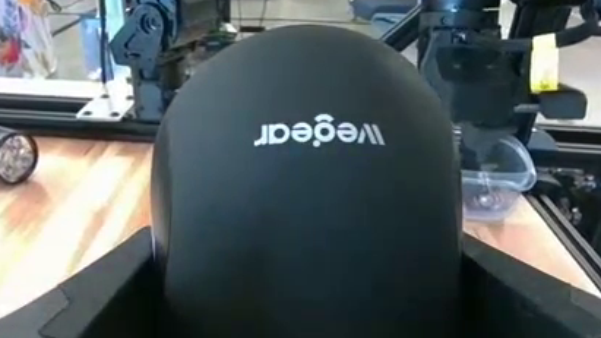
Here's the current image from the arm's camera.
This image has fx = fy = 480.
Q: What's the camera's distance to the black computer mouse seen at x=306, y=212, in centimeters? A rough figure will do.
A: 8
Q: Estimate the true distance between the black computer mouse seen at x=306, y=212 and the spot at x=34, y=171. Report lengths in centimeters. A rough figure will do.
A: 43
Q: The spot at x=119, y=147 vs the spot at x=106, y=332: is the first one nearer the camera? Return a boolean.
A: False
